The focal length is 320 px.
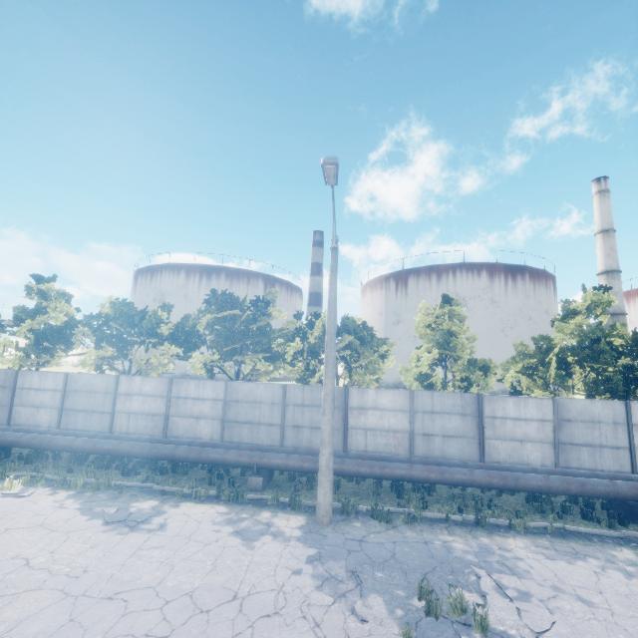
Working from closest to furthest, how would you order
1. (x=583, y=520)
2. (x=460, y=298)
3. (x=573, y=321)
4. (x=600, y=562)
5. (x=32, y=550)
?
1. (x=32, y=550)
2. (x=600, y=562)
3. (x=583, y=520)
4. (x=573, y=321)
5. (x=460, y=298)

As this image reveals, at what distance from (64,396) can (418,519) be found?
57.6ft

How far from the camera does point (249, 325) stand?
54.0ft

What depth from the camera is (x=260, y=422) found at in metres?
14.9

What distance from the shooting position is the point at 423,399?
14250 mm

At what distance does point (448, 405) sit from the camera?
14.1 m

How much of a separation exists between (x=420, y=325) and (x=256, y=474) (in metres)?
11.2

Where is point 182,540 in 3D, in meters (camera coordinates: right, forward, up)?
(-3.50, 8.20, -5.70)

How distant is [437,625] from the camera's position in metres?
5.81

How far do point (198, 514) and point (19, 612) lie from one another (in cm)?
436

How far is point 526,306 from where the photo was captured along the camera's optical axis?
7425 cm

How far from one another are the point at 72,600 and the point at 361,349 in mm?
15031

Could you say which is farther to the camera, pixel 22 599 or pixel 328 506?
pixel 328 506

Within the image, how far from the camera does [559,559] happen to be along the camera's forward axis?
8109 millimetres

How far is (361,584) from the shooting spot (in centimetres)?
684

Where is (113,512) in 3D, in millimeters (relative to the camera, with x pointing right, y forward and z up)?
(-6100, 9453, -5746)

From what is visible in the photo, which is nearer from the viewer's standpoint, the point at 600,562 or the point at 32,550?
the point at 32,550

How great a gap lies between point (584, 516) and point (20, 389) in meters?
25.3

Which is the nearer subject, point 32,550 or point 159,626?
point 159,626

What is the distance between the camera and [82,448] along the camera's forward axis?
12.7m

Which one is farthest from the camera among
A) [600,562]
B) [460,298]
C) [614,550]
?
[460,298]

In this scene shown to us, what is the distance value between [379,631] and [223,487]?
780 cm

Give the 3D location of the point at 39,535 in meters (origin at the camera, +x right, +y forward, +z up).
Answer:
(-7.14, 8.14, -5.53)
